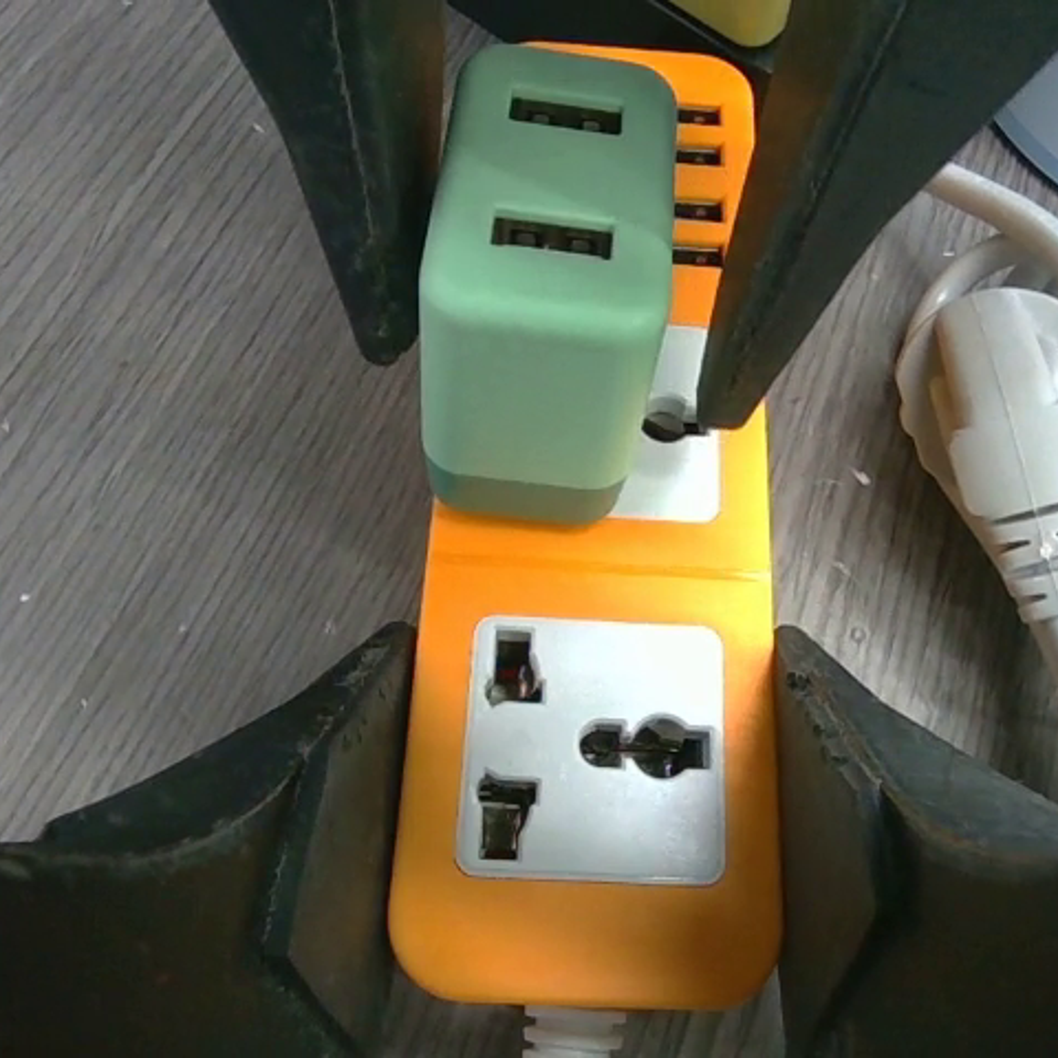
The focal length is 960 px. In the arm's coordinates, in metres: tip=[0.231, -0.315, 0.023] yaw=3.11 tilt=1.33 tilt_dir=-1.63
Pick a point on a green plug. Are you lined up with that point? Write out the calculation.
Green plug: at (545, 265)
Spot straight below the gripper: (585, 649)
Gap right in the picture: about -0.008 m
Gap up in the picture: about 0.015 m
Picture right, in the arm's axes = (cos(yaw), sin(yaw)) = (cos(3.11), sin(3.11)) = (-1.000, 0.032)
Picture up, in the arm's axes = (-sin(yaw), cos(yaw)) = (-0.032, -1.000)
Move = gap right * picture right + gap up * picture up = -0.008 * (-1.000, 0.032) + 0.015 * (-0.032, -1.000) = (0.008, -0.015) m
Goal = tip + move = (0.231, -0.315) + (0.008, -0.015) = (0.239, -0.330) m
Distance to move = sqrt(0.008^2 + (-0.015)^2) = 0.017 m
Lined up (within 0.02 m)? 0.017 < 0.02, so yes
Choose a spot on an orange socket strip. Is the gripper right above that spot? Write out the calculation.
Orange socket strip: at (611, 946)
Spot straight below the gripper: (585, 649)
Gap right in the picture: about 0.002 m
Gap up in the picture: about -0.044 m
Picture right, in the arm's axes = (cos(yaw), sin(yaw)) = (cos(3.11), sin(3.11)) = (-1.000, 0.032)
Picture up, in the arm's axes = (-sin(yaw), cos(yaw)) = (-0.032, -1.000)
Move = gap right * picture right + gap up * picture up = 0.002 * (-1.000, 0.032) + (-0.044) * (-0.032, -1.000) = (-0.001, 0.044) m
Goal = tip + move = (0.231, -0.315) + (-0.001, 0.044) = (0.230, -0.271) m
Distance to move = sqrt((-0.001)^2 + 0.044^2) = 0.044 m
Lined up (within 0.02 m)? 0.044 >= 0.02, so no
